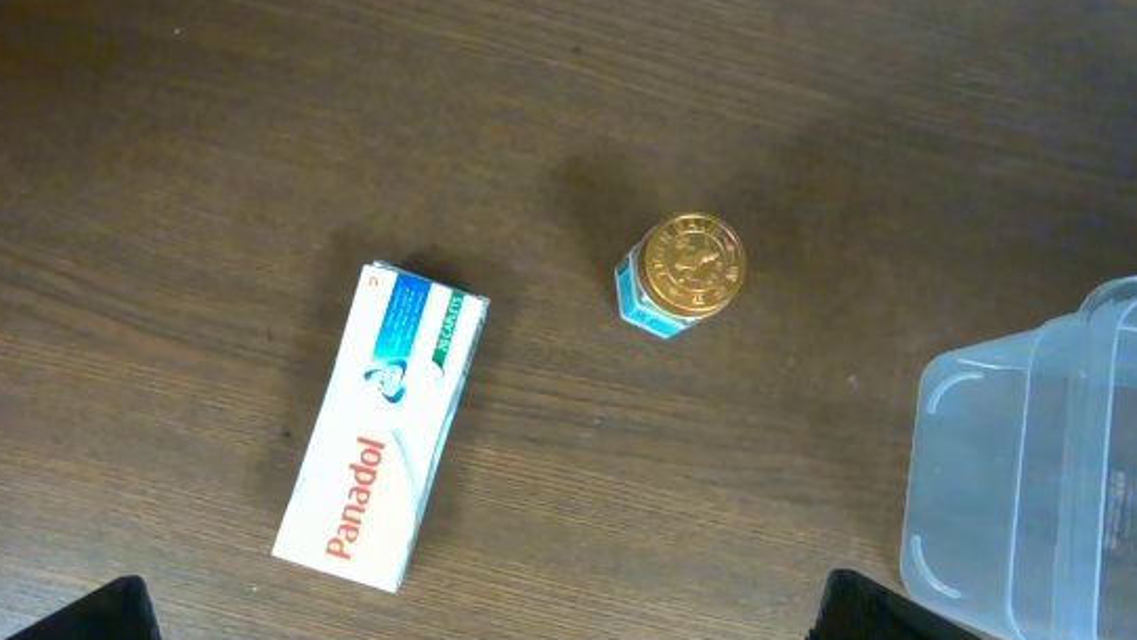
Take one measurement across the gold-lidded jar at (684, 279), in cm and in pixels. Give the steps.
Physical span ≈ 3.8 cm
Opposite edges: (644, 239), (717, 312)
Span in the image = sqrt((717 - 644)^2 + (312 - 239)^2) = 103 px
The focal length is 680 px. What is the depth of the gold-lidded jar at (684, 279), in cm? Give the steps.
Depth = focal length * physical span / span in the image = 680 * 3.8 / 103 = 25.1 cm
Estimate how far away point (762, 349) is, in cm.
30.5
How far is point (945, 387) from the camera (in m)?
0.282
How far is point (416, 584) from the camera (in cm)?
28.7
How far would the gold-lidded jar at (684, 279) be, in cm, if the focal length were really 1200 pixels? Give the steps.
Depth = focal length * physical span / span in the image = 1200 * 3.8 / 103 = 44.3 cm
